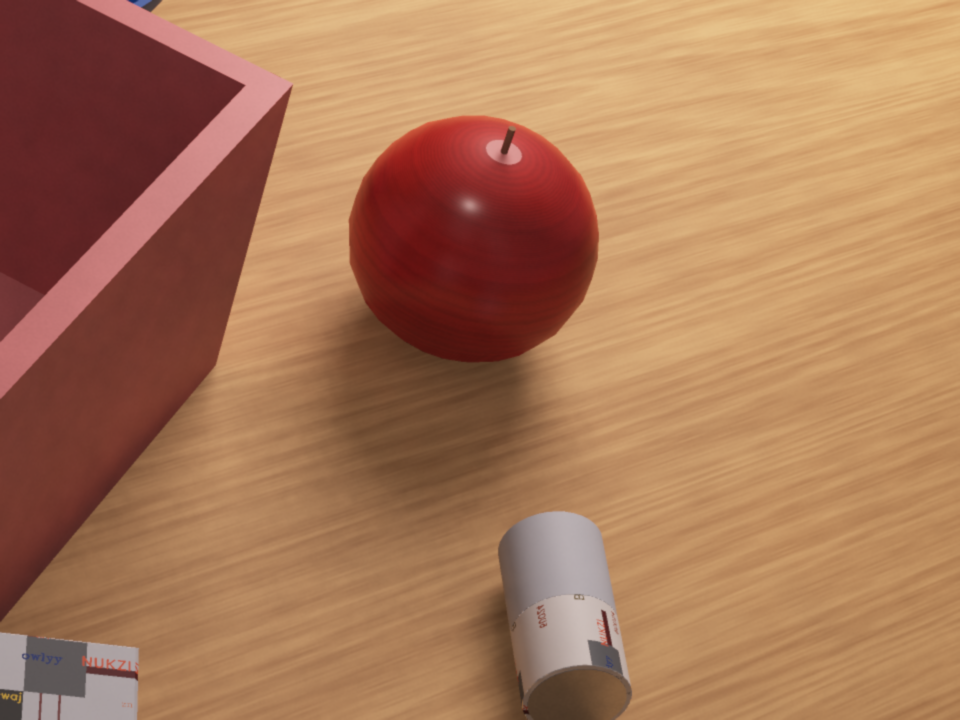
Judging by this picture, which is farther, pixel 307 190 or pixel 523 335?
pixel 307 190

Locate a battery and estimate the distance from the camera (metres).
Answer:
[563, 619], 0.797 metres

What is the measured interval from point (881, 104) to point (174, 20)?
291 mm

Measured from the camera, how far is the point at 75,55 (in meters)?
0.815

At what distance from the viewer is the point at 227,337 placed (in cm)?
89.2

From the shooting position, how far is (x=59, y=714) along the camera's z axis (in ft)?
1.851

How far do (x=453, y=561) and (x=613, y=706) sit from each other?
0.255 feet

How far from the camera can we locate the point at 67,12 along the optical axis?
0.806 metres

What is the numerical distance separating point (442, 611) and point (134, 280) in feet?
0.516

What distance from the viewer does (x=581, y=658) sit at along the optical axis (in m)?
0.786

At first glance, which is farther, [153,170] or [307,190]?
[307,190]

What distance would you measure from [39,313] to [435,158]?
0.202m

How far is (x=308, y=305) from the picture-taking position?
2.996ft

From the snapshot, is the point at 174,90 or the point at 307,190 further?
the point at 307,190

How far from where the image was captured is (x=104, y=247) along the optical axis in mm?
728

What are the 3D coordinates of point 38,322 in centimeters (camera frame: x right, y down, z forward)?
(-11.5, -1.0, 70.1)

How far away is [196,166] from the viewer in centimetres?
76.2

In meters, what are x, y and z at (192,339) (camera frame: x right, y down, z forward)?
(-0.089, -0.006, 0.835)
